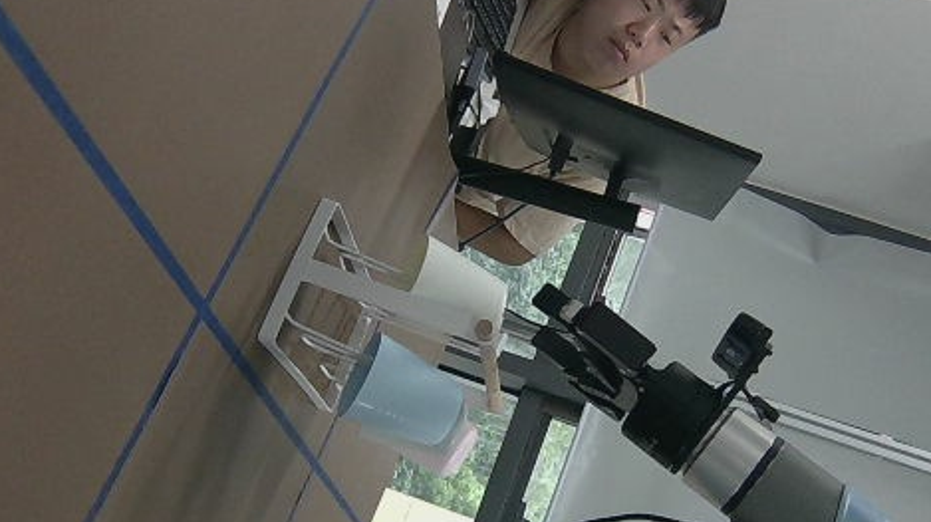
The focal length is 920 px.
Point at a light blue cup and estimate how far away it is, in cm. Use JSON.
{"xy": [394, 395], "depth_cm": 73.9}
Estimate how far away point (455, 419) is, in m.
0.766
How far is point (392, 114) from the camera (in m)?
0.882
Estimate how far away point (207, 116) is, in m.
0.558
